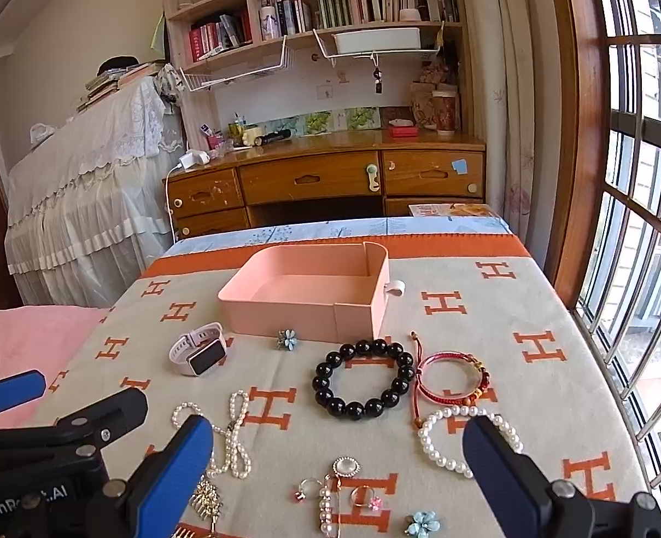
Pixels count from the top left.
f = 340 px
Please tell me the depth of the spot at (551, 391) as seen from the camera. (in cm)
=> 23.2 centimetres
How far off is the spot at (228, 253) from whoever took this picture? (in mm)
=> 575 millimetres
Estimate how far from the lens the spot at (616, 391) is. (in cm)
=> 52.9 centimetres
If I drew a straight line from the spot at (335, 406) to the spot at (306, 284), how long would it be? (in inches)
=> 8.2 inches
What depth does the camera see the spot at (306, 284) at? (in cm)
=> 43.5 centimetres
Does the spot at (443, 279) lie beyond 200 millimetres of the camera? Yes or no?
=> yes
